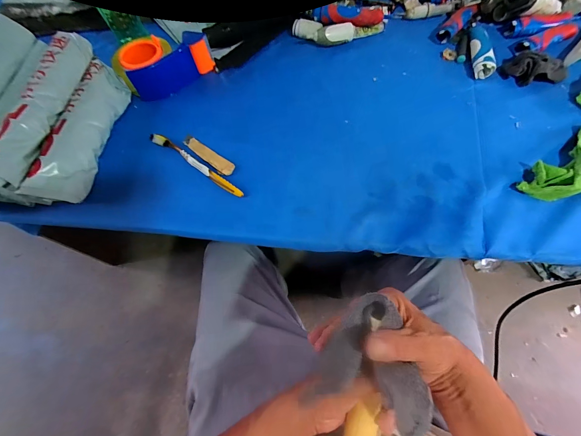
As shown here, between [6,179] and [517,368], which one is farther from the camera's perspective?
[517,368]

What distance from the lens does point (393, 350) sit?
22.7cm

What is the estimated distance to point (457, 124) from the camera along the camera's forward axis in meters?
0.46

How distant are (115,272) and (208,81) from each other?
810mm

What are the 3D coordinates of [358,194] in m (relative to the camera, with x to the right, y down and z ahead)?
(0.099, -0.034, 0.405)

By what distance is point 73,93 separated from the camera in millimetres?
441

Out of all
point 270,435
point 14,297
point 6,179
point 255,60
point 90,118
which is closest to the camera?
point 270,435

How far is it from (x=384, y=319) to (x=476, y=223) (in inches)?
9.09

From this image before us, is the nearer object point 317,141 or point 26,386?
point 317,141

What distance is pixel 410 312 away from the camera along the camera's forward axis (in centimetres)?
27.1

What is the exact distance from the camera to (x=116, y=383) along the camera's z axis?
95.6cm

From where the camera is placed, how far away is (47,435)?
86.2 centimetres

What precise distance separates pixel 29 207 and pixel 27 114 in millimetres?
134

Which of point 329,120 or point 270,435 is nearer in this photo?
point 270,435

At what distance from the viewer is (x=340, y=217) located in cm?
39.4

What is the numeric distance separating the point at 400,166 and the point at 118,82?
0.50 meters

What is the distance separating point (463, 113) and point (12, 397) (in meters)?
1.44

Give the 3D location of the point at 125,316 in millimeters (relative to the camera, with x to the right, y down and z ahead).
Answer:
(-587, 350, 999)

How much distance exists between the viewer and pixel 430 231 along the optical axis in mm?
382

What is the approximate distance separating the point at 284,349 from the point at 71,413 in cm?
95.1

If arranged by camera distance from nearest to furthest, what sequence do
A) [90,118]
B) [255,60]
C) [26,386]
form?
[90,118] → [255,60] → [26,386]

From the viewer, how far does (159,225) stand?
395 mm

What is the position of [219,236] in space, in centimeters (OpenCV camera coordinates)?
(-9.9, 2.6, 39.0)
